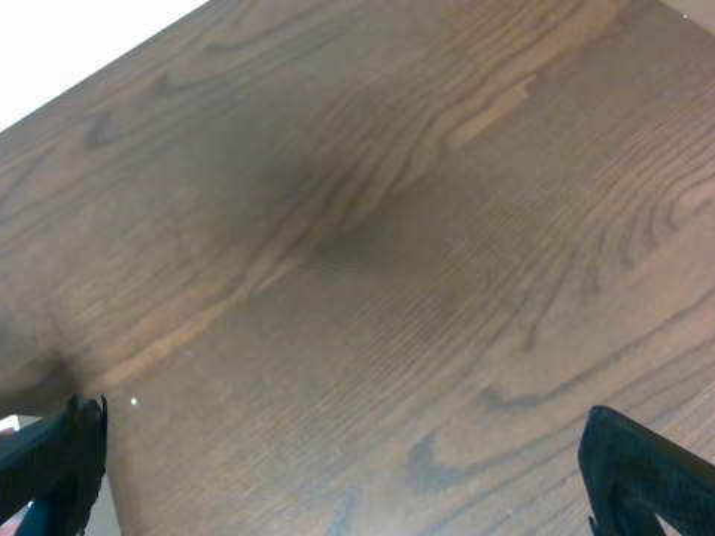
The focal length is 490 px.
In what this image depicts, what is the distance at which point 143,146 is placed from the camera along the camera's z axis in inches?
19.62

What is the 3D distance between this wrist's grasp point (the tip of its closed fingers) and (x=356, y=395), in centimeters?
30.2

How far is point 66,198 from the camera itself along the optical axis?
484 mm

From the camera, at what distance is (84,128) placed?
514 mm

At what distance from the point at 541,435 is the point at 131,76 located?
548 millimetres

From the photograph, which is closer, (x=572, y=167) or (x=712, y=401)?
(x=712, y=401)

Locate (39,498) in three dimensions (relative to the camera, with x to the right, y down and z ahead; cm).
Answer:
(-5.4, 3.9, 8.0)

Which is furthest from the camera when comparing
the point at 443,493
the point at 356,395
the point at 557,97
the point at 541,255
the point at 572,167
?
the point at 557,97

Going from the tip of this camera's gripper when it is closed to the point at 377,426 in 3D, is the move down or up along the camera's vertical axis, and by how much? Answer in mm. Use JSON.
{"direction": "down", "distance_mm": 90}

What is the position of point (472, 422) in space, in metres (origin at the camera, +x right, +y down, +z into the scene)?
(0.088, 0.118, 0.374)

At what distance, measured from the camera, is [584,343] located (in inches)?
15.25

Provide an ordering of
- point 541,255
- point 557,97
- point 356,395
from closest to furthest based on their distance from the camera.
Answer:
1. point 356,395
2. point 541,255
3. point 557,97

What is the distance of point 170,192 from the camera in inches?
18.68

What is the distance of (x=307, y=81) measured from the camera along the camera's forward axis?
508 mm

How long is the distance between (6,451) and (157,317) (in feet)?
1.254

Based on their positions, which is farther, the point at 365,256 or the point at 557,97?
the point at 557,97

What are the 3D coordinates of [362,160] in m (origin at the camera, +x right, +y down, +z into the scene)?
(0.005, -0.104, 0.467)

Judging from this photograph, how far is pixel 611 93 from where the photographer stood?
46.6cm

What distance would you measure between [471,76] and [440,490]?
385 mm

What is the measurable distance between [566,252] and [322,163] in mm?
236

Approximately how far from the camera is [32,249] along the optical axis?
467 millimetres

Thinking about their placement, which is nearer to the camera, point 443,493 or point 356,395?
point 443,493

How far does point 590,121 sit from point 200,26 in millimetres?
437

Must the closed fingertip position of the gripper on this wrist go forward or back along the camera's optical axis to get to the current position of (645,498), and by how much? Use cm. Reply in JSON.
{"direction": "back", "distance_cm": 1.7}

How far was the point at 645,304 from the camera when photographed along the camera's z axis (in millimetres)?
393

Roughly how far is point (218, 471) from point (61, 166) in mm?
359

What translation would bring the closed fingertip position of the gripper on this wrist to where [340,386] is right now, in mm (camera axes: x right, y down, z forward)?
(-11, 62, 298)
